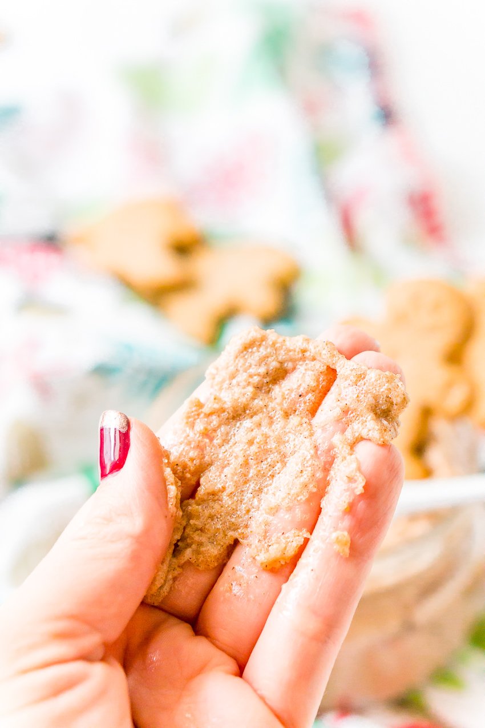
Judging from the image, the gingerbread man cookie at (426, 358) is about eight centimetres long.
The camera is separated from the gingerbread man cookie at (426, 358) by thirty-eight centimetres.
